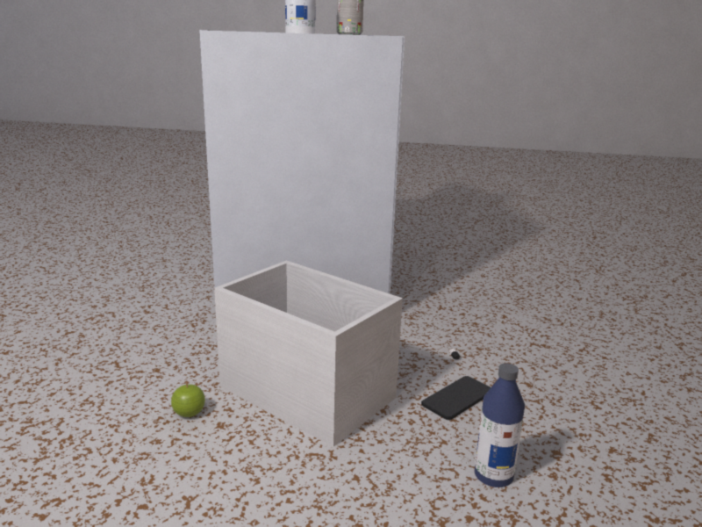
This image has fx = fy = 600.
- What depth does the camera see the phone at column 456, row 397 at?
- 1.20 m
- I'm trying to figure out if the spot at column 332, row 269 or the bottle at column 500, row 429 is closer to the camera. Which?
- the bottle at column 500, row 429
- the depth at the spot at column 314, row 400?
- 1.05 m
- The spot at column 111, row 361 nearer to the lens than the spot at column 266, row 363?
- no
